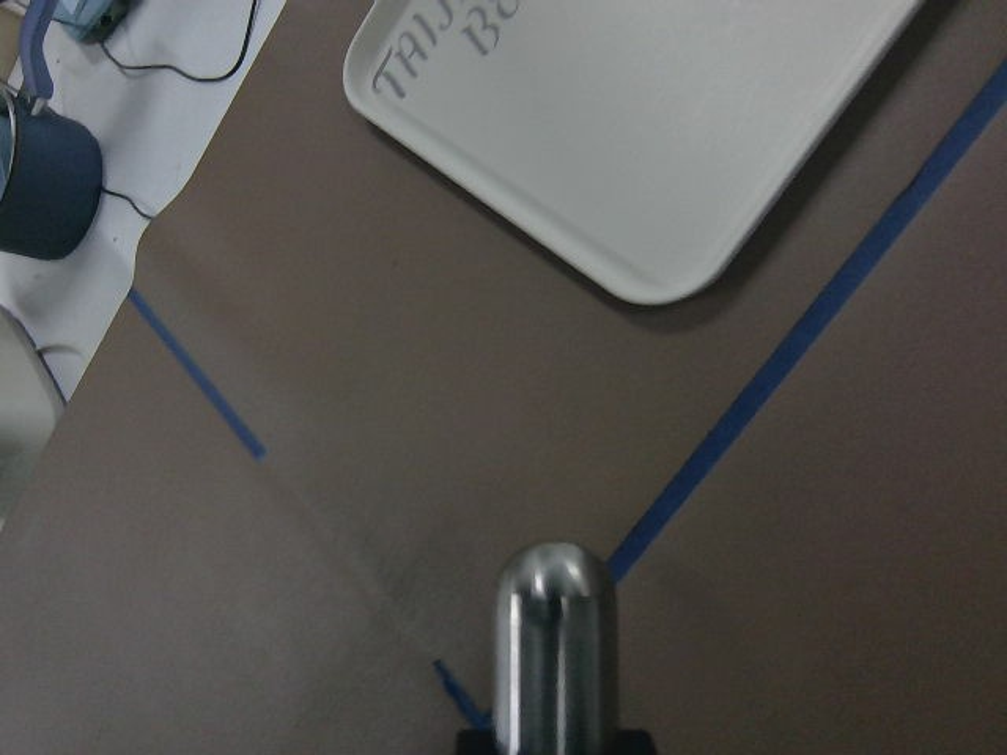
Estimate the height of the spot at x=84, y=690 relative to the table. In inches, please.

0.0 inches.

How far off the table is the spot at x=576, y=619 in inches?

6.8 inches.

